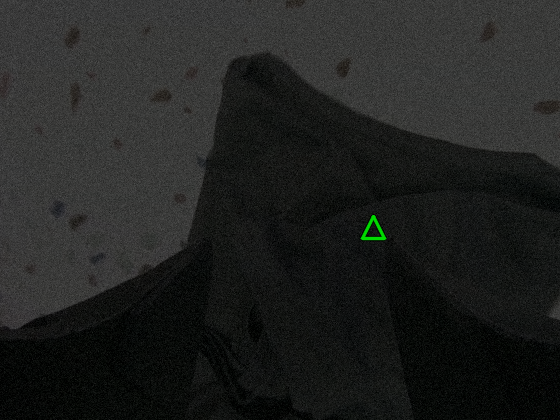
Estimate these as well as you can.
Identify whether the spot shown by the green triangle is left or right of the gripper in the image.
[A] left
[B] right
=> B
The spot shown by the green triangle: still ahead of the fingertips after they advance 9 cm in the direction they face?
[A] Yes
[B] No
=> B
